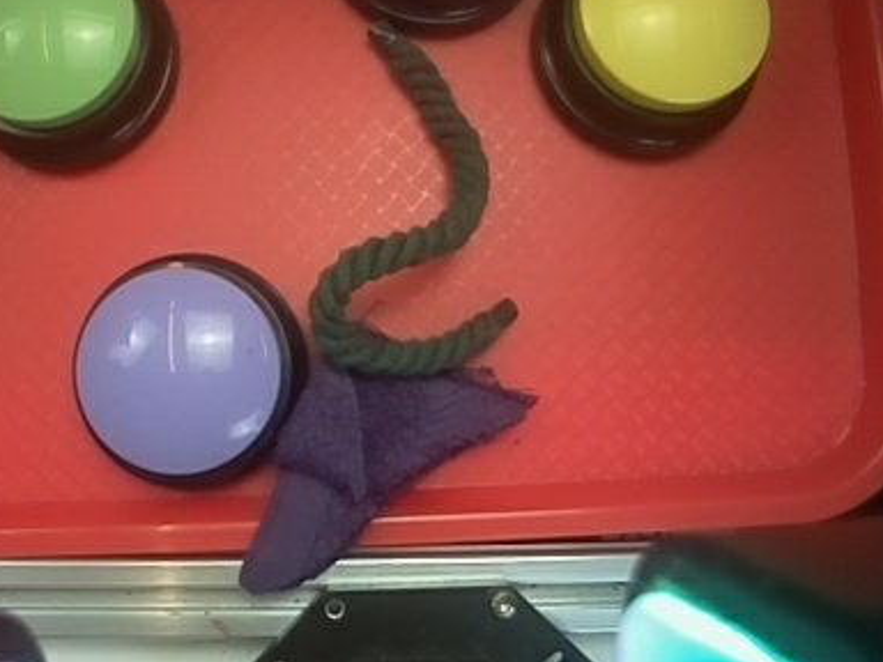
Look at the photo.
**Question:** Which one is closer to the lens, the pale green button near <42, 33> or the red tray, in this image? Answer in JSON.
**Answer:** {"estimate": "pale green button"}

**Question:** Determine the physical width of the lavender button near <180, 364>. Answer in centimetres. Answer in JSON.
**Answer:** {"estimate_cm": 8}

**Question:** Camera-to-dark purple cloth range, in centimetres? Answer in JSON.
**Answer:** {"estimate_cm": 26}

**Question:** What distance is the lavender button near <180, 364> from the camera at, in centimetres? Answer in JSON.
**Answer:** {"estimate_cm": 25}

